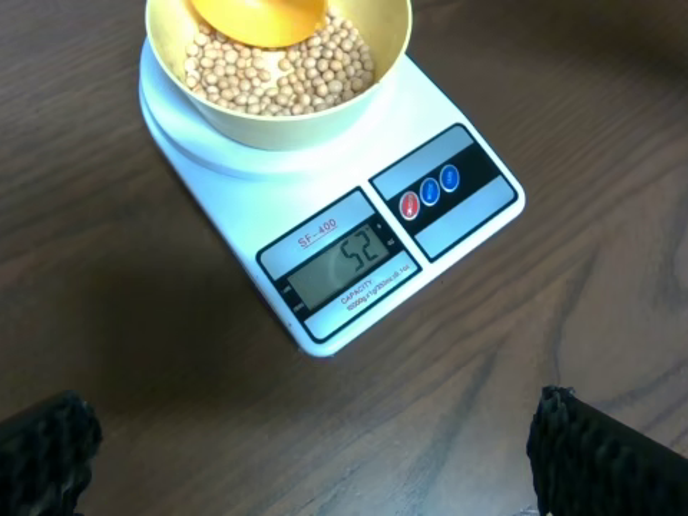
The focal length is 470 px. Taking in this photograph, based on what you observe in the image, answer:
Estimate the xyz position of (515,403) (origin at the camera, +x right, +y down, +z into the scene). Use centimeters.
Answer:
(8.6, 7.4, 24.0)

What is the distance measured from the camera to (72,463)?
0.088 m

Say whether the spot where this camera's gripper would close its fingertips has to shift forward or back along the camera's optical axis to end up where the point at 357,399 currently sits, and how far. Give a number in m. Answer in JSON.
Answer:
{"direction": "forward", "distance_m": 0.137}

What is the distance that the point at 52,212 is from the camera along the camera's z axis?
0.249 m

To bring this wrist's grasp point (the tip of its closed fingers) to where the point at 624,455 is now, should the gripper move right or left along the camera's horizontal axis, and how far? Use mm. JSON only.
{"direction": "right", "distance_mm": 51}

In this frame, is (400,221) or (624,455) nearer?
(624,455)

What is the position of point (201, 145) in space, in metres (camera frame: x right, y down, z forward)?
(-0.073, -0.058, 0.234)

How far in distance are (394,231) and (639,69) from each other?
223 millimetres

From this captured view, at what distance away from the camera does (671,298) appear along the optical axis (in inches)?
10.57

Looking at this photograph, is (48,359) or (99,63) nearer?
(48,359)

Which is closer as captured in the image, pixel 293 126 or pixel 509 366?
pixel 293 126

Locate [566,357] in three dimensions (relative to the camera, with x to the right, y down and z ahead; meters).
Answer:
(0.117, 0.052, 0.250)

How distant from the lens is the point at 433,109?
27.0 cm

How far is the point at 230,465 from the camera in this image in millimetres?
216

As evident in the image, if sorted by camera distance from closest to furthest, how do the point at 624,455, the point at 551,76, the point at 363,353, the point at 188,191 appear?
the point at 624,455, the point at 363,353, the point at 188,191, the point at 551,76

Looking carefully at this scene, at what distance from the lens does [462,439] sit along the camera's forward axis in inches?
9.09

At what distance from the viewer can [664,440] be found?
24.1cm

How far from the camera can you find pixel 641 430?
24.2 cm

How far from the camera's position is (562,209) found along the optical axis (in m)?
0.281

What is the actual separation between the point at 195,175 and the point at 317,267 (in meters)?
0.081

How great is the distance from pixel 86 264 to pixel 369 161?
16.2 cm

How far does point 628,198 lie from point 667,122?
0.224ft

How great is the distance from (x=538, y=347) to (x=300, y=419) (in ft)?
0.426

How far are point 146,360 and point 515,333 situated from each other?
0.192 metres

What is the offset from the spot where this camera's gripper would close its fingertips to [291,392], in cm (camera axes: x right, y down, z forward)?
(-2.0, 3.3, 13.5)

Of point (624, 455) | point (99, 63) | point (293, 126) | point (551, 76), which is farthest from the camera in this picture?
point (551, 76)

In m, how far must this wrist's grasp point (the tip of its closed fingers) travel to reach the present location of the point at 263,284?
0.138
